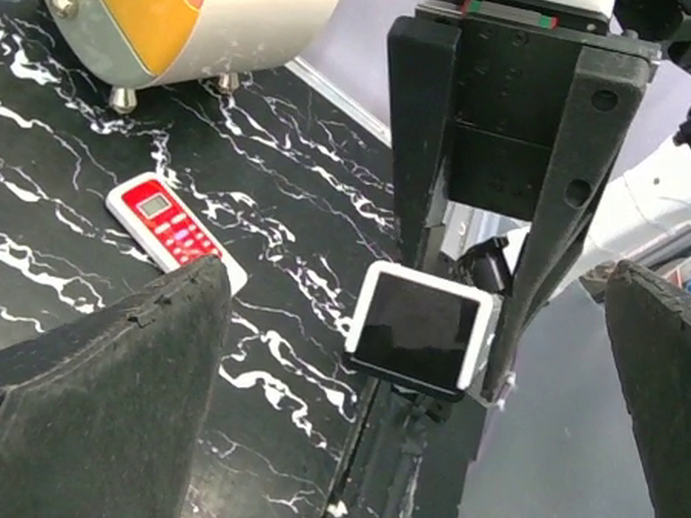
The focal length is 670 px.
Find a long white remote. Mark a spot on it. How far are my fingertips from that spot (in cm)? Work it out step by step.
Where the fingertips would meet: at (415, 264), depth ≈ 14.9 cm
Long white remote: at (146, 205), depth ≈ 57.4 cm
Forward = object depth − fingertip depth = 57.4 − 14.9 = 42.5 cm
Right of the fingertips ≈ -24.0 cm
Down from the fingertips ≈ 0.0 cm
Straight-line distance = √(forward² + right² + down²) = √(42.5² + (-24.0)² + 0.0²) = 48.8 cm
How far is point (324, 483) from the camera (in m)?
0.551
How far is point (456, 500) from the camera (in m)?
0.624
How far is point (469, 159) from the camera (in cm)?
25.5
